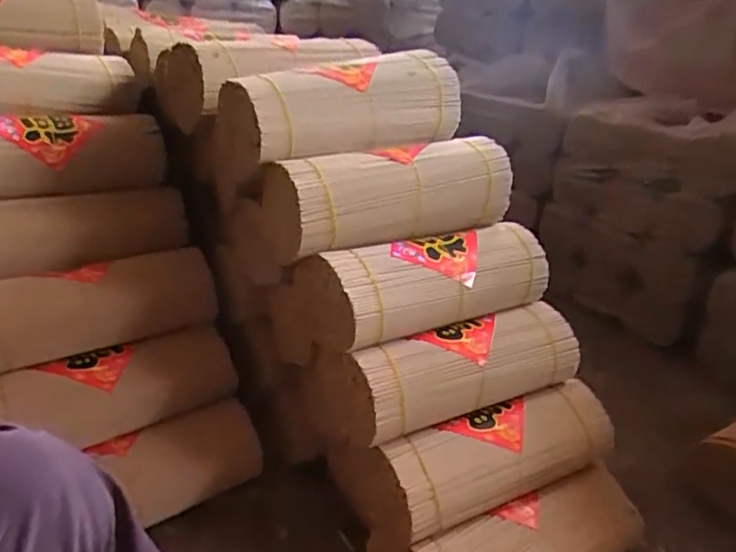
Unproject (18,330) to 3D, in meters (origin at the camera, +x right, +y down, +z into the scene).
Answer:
(-0.467, 0.073, 0.764)

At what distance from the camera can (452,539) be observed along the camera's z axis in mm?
671

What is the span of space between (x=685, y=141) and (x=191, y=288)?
108.8 cm

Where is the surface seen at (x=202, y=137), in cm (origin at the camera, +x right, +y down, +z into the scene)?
(-26.7, -22.4, 92.1)

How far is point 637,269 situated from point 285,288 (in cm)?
85.0

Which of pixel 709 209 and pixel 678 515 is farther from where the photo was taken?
pixel 709 209

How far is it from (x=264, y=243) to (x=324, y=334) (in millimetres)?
166

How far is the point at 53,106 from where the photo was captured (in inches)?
34.20

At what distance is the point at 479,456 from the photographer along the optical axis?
69.6 cm

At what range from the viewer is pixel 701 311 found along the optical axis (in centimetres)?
120.7

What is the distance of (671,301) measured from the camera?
122.8cm

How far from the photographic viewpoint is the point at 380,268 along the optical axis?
2.241 ft

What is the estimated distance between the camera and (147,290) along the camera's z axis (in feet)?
2.76

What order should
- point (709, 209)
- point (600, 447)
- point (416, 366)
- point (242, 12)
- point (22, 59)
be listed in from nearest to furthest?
point (416, 366) → point (600, 447) → point (22, 59) → point (709, 209) → point (242, 12)

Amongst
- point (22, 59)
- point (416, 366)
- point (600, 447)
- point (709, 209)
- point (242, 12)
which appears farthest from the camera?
point (242, 12)

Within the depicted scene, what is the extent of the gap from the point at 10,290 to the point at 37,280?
35mm

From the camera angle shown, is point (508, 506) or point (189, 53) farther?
point (189, 53)

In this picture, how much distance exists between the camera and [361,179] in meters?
0.70

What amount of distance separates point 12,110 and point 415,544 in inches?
31.90

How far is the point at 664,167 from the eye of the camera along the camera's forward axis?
127.3 centimetres

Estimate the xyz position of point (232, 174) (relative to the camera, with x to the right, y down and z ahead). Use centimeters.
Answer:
(-19.8, -14.8, 83.3)

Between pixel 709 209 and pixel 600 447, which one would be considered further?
pixel 709 209

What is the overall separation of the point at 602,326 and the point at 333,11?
4.843 ft
